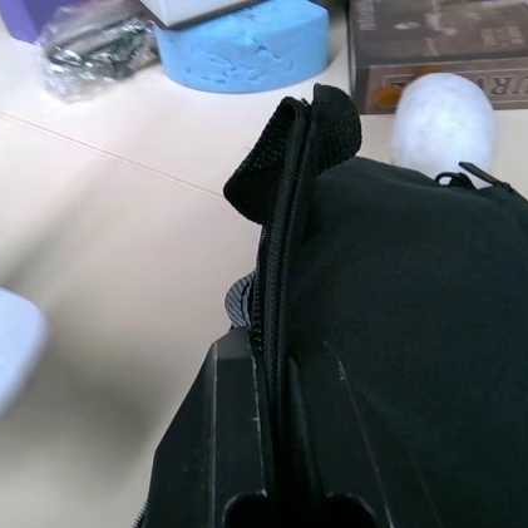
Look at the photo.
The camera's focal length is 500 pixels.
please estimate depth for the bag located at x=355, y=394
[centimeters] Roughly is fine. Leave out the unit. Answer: 7
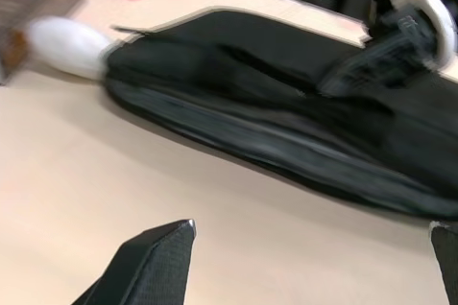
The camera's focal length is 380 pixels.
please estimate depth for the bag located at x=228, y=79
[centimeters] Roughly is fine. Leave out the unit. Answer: 34
